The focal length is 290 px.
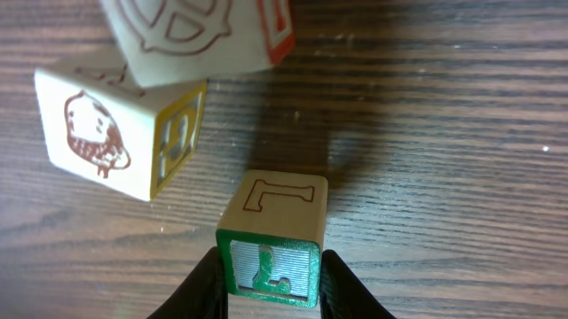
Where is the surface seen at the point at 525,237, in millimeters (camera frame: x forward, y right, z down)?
(96, 82, 27)

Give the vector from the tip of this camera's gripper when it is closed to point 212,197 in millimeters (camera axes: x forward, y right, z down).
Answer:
(20, -27, -19)

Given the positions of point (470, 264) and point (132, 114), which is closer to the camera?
point (132, 114)

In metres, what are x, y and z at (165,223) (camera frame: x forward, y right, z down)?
(0.129, -0.052, 0.029)

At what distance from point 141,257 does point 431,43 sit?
0.508 feet

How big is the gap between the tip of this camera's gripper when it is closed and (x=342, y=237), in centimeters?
3.0

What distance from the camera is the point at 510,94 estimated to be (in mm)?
75

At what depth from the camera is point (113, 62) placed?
77 mm

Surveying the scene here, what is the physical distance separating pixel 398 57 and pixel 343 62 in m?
0.014

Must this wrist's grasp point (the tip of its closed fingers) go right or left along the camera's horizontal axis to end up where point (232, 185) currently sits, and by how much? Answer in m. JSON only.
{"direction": "left", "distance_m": 0.019}

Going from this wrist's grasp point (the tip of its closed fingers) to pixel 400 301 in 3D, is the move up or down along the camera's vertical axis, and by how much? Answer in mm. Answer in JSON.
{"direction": "down", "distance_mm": 28}

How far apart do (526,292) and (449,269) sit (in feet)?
0.096

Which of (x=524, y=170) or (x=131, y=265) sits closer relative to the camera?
(x=524, y=170)

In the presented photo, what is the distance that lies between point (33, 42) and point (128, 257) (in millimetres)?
105

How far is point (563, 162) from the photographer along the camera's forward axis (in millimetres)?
81

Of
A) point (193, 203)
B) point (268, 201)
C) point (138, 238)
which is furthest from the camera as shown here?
point (138, 238)

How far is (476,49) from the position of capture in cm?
7.1

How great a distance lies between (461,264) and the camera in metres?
0.107

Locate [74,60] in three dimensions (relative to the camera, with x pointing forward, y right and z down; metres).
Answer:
(0.071, -0.052, -0.024)

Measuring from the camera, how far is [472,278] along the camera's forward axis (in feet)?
0.359

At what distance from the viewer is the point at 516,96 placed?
0.244 feet

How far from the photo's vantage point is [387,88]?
0.263 ft

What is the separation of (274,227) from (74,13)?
8.8 centimetres

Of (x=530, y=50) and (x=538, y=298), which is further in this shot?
(x=538, y=298)

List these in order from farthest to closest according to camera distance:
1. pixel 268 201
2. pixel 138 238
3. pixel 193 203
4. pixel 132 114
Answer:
pixel 138 238, pixel 193 203, pixel 268 201, pixel 132 114

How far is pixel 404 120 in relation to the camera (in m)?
0.084

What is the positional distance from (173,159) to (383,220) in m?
0.075
